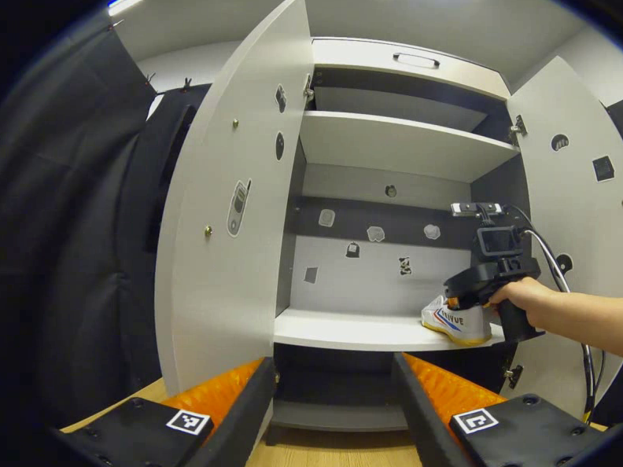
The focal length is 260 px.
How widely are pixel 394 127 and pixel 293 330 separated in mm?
464

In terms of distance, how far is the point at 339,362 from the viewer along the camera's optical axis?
1.991 feet

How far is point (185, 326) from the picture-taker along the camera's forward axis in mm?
132

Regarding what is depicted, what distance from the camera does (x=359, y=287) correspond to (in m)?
0.624

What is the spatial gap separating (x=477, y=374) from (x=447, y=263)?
0.350m

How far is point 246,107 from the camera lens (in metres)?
0.189

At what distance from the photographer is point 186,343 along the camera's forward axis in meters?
0.131

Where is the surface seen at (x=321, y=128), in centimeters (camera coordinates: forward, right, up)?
(47.3, 1.6, 24.4)

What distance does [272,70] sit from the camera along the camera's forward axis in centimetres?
22.4

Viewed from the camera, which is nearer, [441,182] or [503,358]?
[503,358]

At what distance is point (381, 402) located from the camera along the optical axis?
1.488 feet

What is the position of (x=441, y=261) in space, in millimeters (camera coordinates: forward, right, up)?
(602, 346, -82)

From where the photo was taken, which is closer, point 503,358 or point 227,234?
point 227,234

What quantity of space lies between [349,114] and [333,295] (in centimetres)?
48.4

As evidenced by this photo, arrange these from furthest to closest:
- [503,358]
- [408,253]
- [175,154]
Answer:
[175,154], [408,253], [503,358]

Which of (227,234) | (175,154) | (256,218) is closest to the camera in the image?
(227,234)

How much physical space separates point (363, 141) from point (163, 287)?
0.503m

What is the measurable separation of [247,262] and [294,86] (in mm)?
305

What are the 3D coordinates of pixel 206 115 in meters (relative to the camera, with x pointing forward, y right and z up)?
(0.139, -0.070, 0.088)

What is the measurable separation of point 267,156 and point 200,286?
0.181 metres

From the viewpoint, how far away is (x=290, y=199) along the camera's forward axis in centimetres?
53.1

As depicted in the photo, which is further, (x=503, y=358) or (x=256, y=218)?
(x=503, y=358)

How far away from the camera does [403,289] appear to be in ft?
1.999
